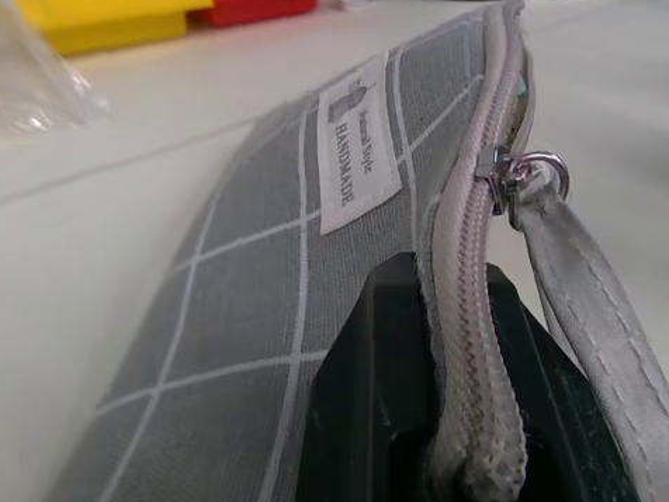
What's the camera-distance offset of the point at (115, 438) beyond the point at (599, 335) (cm)?
5.2
With the point at (464, 391) as zero, what's the depth of the point at (335, 232) (cm)?
7.2
i need the depth for the point at (457, 217)
Use cm.
7.7
which of the point at (593, 363) and the point at (72, 426) does the camera see from farther away
point at (72, 426)
How far is the point at (593, 363) from the point at (464, 391) (cm)?
2.6
